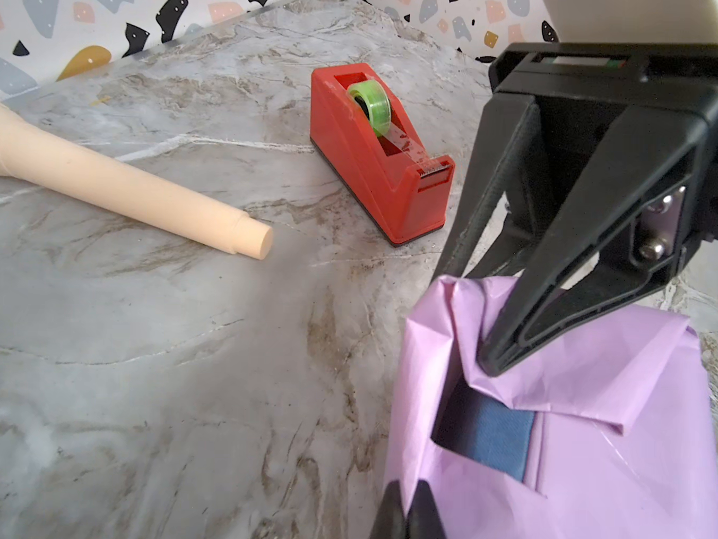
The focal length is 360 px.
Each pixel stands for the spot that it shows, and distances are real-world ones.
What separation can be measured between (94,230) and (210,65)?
23.6 cm

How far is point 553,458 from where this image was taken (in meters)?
0.09

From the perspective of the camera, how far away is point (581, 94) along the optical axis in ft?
0.36

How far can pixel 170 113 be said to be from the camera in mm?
381

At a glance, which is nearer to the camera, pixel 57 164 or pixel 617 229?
pixel 617 229

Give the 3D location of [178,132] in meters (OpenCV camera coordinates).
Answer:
(-0.159, -0.114, 0.366)

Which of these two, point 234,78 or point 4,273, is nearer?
point 4,273

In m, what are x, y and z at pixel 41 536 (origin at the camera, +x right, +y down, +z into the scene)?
(-0.149, 0.119, 0.183)

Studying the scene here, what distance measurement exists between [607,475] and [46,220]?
1.193ft

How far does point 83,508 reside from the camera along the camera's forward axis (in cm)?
19.1

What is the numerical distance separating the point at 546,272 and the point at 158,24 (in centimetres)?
54.0

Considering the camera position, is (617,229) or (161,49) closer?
(617,229)

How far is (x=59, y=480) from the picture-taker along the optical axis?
19.8cm

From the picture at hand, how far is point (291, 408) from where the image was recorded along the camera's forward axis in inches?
8.92

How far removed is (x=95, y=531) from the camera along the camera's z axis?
0.18 meters

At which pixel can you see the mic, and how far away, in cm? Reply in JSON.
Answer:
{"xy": [102, 169], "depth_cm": 28.1}

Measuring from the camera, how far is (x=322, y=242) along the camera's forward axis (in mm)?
308

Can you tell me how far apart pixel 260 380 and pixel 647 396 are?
20.8 cm
